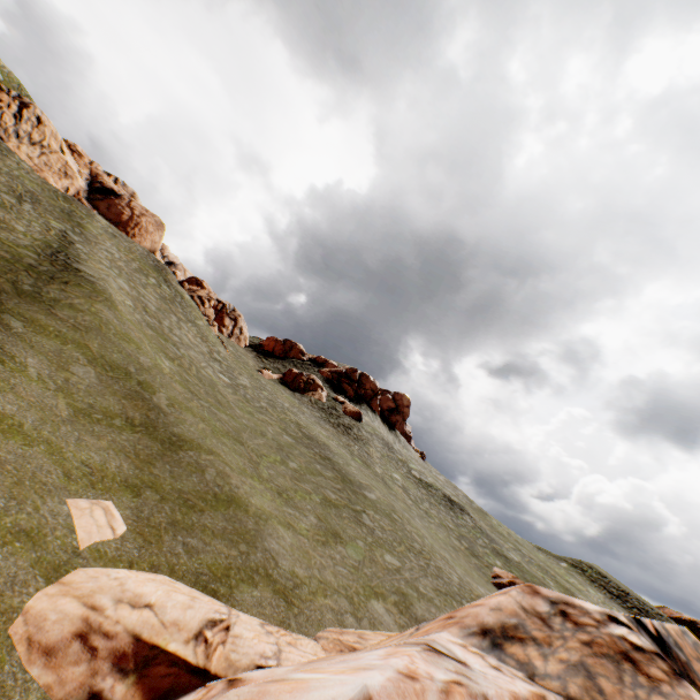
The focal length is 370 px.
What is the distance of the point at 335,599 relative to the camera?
483 inches

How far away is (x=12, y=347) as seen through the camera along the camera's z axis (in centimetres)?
1190

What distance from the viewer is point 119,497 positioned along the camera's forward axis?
10277mm

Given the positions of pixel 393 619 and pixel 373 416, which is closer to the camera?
pixel 393 619

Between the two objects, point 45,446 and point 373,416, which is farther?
point 373,416

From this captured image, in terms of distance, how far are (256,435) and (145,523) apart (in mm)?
12999

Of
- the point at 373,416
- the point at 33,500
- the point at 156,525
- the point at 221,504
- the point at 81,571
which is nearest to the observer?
the point at 81,571

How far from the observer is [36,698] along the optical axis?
535cm

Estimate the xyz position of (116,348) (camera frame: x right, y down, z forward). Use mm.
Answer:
(-10697, -37, 17067)

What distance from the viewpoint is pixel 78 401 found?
41.2 feet

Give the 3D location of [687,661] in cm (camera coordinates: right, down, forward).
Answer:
(712, 657, 755)

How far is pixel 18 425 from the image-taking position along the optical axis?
30.8 ft

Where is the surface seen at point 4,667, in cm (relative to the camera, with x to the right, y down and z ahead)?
(-504, 464, 535)

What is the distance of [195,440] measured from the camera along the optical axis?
1558cm

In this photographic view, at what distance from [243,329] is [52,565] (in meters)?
50.9

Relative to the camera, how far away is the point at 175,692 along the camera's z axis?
20.6 ft

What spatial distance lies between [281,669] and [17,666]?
406 centimetres

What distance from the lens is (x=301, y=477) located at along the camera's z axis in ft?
69.9

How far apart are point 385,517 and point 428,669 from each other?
20052 millimetres

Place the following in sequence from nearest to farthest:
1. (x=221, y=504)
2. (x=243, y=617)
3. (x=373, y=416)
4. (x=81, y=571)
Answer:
1. (x=81, y=571)
2. (x=243, y=617)
3. (x=221, y=504)
4. (x=373, y=416)

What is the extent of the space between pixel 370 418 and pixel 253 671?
47.2 metres

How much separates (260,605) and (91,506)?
5.02 metres
